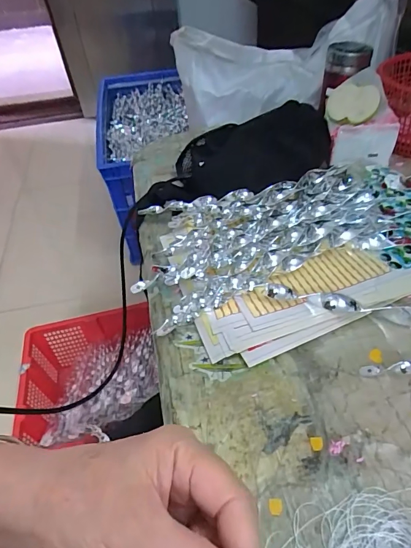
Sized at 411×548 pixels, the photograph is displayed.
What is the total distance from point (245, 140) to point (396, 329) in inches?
14.35

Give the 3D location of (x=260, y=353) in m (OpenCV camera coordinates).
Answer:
(0.056, 0.081, 0.389)

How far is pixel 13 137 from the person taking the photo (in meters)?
2.419

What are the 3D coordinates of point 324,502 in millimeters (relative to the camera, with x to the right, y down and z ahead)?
(94, 179, 296)

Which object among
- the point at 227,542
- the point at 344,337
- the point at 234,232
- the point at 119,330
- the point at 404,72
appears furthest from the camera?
the point at 119,330

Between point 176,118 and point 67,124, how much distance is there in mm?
1372

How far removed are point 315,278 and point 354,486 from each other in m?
0.222

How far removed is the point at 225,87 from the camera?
0.797 m

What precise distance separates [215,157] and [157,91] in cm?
122.9

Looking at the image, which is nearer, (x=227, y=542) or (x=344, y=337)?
(x=227, y=542)

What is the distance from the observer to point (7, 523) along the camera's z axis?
7.29 inches

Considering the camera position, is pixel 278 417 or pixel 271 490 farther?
pixel 278 417

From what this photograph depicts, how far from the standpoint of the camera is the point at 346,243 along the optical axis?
0.464m

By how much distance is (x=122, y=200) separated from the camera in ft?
4.092

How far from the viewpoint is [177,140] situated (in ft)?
2.440

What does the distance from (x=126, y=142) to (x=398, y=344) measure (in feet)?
3.839

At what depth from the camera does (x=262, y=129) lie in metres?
0.617

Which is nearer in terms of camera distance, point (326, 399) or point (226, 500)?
point (226, 500)

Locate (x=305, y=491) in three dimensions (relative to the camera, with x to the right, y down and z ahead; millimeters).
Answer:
(80, 174, 304)

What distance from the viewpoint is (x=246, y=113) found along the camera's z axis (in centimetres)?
79.2

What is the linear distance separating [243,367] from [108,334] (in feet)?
2.568

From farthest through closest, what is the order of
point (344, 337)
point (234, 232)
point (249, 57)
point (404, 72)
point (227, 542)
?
point (249, 57) > point (404, 72) > point (234, 232) > point (344, 337) > point (227, 542)

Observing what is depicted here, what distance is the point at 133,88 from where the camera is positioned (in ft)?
5.576
